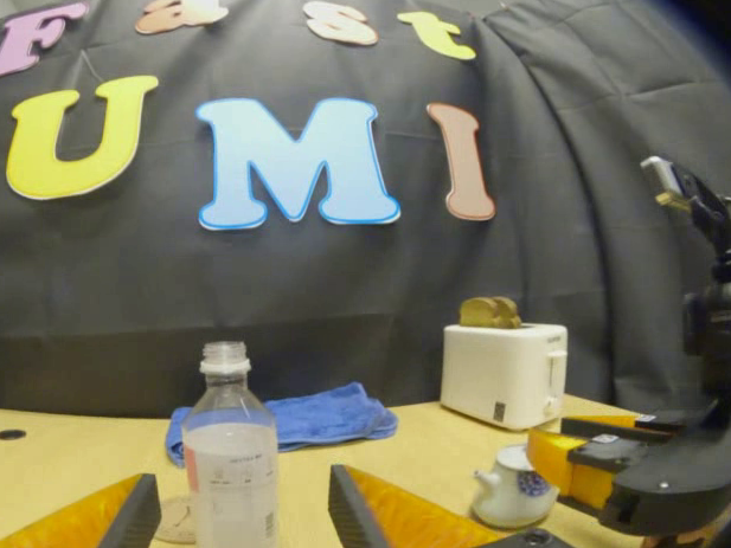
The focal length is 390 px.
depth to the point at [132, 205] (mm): 557
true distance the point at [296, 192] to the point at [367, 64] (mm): 444
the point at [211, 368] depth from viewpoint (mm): 205
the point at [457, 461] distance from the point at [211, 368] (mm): 380
